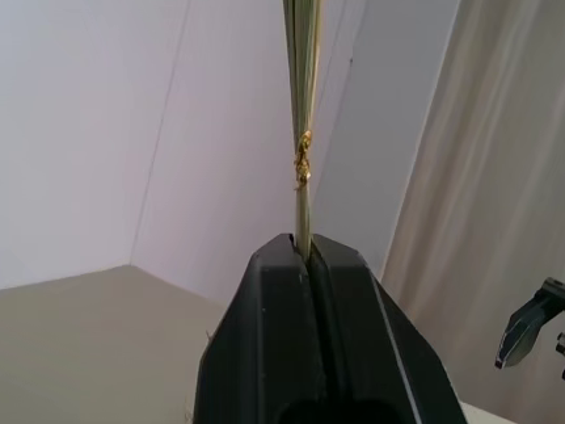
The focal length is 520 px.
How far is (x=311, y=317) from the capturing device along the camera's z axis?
0.068m

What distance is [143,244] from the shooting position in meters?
0.974

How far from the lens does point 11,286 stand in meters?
0.706

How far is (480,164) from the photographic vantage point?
4.836 ft

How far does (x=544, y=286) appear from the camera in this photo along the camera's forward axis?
1.036 ft

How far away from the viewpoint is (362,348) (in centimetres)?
6.3

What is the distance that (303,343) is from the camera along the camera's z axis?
6.4 centimetres

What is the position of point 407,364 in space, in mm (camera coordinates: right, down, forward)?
(15, 19, 63)

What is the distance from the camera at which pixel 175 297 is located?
86.3cm

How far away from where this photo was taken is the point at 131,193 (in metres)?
0.898
